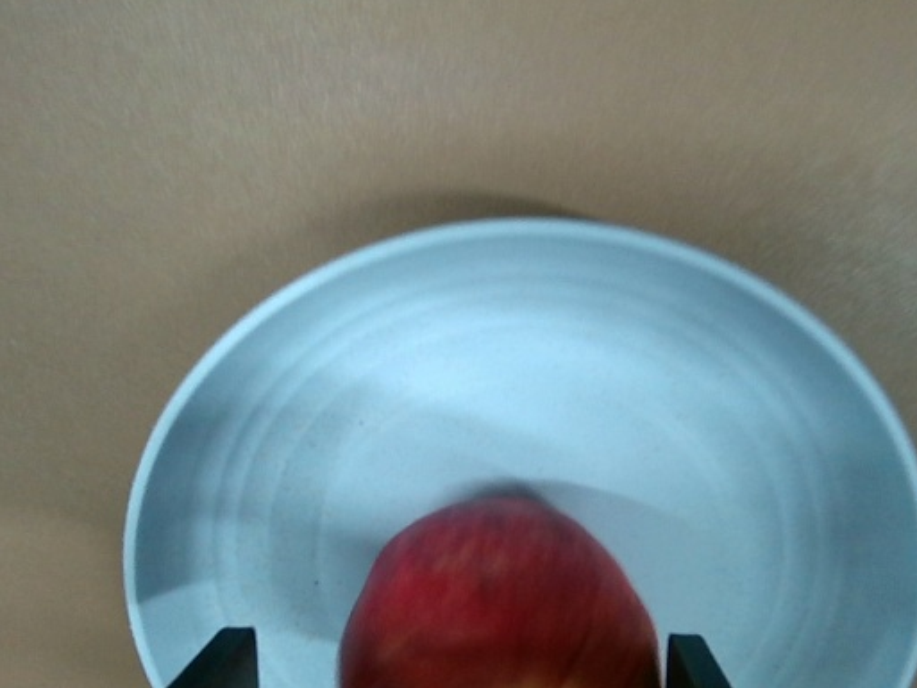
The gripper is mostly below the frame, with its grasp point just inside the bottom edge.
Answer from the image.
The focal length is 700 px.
How far must the arm move sideways so the gripper is aligned with the apple, in cm? Round it. Positive means left.
-1
